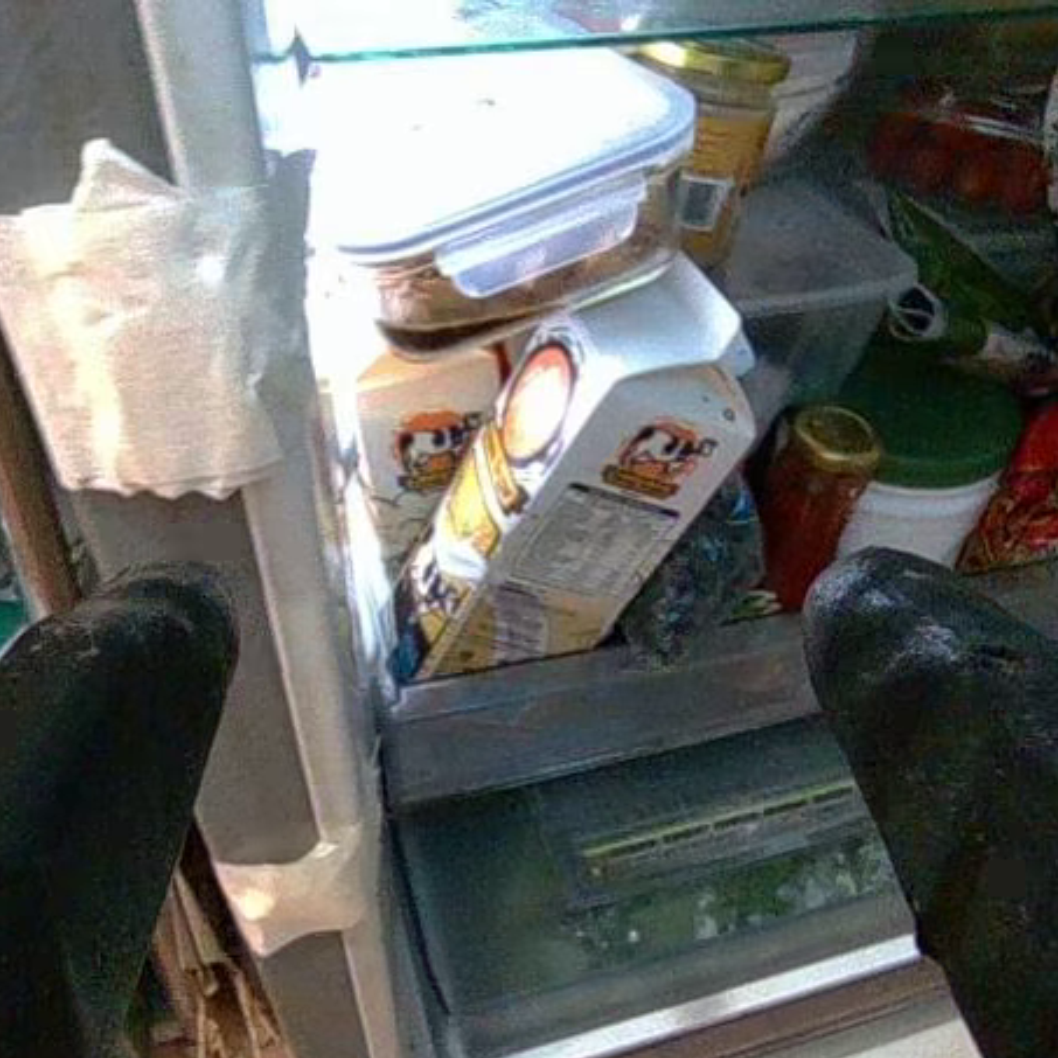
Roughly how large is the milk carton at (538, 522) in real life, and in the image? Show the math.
True size ~ 19.8 cm
Edge pixels: (417, 678), (718, 293)
Size in the image = sqrt((718 - 417)**2 + (678 - 293)**2) = 489 px
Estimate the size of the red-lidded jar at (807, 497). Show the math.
True size ~ 8.5 cm
Edge pixels: (766, 583), (850, 411)
Size in the image = sqrt((850 - 766)**2 + (583 - 411)**2) = 191 px
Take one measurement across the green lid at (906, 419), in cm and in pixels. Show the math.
True size ~ 7.8 cm
Edge pixels: (840, 392), (1007, 461)
Size in the image = sqrt((1007 - 840)**2 + (461 - 392)**2) = 181 px
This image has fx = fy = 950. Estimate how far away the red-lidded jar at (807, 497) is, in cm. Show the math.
Distance = focal length * true size / size in the image = 950 * 8.5 / 191 = 42.3 cm
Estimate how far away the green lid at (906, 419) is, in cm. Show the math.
Distance = focal length * true size / size in the image = 950 * 7.8 / 181 = 40.9 cm
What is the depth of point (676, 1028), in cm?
41.9
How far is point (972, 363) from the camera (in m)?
0.424
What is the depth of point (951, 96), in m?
0.478
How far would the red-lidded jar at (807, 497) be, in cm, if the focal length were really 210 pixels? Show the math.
Distance = focal length * true size / size in the image = 210 * 8.5 / 191 = 9.3 cm
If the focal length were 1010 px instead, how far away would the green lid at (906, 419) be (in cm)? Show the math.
Distance = focal length * true size / size in the image = 1010 * 7.8 / 181 = 43.5 cm
